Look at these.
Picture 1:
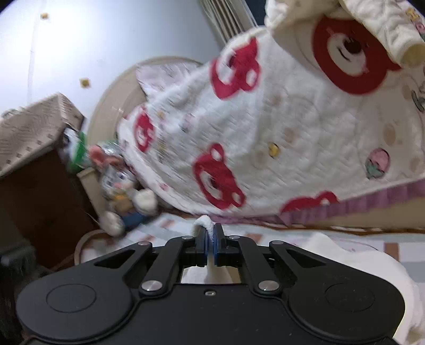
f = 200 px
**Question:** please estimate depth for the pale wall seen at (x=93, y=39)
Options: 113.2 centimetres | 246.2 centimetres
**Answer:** 113.2 centimetres

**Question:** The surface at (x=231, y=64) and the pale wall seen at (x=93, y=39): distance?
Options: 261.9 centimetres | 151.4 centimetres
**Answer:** 151.4 centimetres

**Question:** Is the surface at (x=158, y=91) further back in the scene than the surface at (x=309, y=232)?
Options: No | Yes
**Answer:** Yes

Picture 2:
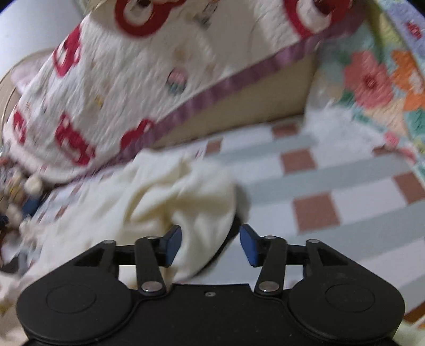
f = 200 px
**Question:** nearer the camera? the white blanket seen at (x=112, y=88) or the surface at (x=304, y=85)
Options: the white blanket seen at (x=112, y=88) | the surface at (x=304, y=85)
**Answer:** the surface at (x=304, y=85)

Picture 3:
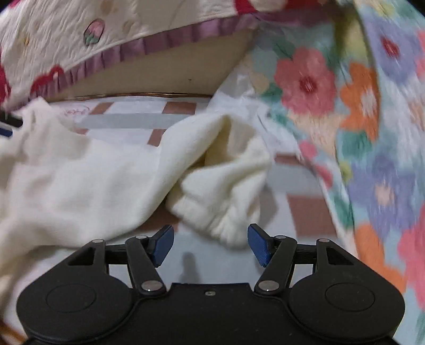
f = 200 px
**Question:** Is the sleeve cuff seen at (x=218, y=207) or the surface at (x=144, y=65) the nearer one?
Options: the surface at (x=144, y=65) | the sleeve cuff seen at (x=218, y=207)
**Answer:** the sleeve cuff seen at (x=218, y=207)

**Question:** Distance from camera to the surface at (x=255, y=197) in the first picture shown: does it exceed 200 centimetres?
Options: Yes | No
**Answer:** No

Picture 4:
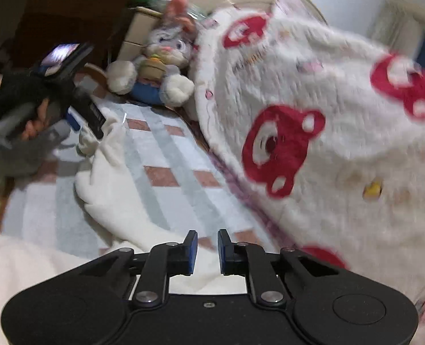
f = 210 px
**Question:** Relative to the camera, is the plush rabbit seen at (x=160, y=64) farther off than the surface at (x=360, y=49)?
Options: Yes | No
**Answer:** Yes

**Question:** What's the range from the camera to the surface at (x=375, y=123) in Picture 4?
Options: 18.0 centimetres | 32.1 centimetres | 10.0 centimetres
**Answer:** 32.1 centimetres

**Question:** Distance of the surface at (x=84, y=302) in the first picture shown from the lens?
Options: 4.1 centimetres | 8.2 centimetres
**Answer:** 4.1 centimetres

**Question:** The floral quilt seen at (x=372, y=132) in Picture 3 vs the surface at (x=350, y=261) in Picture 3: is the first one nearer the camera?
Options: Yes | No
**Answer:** No

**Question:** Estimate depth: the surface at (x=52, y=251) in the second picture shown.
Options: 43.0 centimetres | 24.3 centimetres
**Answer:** 43.0 centimetres

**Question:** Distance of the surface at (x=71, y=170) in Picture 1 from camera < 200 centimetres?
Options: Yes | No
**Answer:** Yes

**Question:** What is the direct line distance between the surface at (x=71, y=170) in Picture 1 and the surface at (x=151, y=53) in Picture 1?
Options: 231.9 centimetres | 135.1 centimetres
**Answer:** 135.1 centimetres

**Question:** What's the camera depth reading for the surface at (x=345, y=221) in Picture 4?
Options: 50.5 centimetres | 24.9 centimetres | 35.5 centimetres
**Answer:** 35.5 centimetres

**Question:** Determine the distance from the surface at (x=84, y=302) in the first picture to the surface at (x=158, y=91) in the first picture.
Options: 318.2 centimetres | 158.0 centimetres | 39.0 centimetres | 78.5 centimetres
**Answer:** 158.0 centimetres

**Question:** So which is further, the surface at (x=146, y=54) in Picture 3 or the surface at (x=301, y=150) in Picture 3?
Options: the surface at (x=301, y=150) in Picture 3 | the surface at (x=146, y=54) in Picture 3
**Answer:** the surface at (x=146, y=54) in Picture 3

